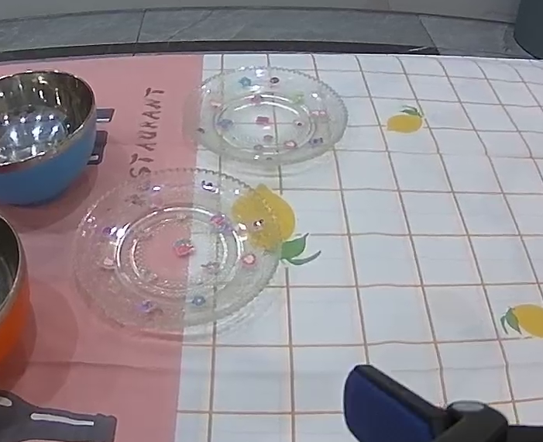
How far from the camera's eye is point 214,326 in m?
0.38

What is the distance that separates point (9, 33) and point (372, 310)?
1.46 metres

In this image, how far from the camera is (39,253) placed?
0.41 meters

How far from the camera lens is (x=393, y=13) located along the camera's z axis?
1.58m

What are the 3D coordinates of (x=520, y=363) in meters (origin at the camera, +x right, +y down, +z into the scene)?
(0.175, 0.095, 0.366)

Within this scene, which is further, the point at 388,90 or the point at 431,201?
the point at 388,90

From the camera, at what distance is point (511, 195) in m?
0.48

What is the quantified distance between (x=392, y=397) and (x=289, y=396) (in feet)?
0.79

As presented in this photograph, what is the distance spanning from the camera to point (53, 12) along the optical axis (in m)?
1.51

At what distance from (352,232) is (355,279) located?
1.78 inches

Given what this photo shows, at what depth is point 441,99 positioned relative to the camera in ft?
1.88

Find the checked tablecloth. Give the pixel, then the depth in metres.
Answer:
[478,251], 0.434 metres

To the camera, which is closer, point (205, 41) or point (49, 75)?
point (49, 75)

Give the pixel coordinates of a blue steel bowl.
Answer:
(21, 143)

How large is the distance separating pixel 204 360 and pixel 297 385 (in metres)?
0.06

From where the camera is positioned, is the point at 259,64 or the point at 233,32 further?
the point at 233,32

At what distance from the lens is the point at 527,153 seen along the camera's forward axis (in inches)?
20.48

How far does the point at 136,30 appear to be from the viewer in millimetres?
1458

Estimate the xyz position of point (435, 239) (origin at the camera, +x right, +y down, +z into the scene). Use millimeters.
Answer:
(129, 14, 441)
